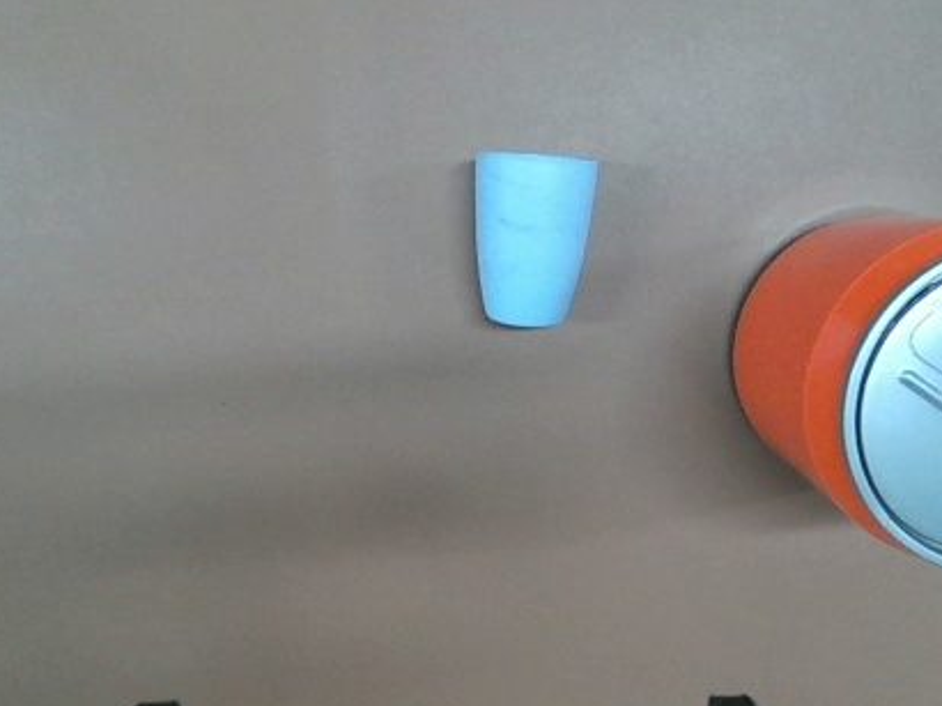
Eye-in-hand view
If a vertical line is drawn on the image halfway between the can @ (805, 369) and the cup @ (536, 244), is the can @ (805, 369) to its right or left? right
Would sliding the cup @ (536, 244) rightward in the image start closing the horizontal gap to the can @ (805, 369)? yes
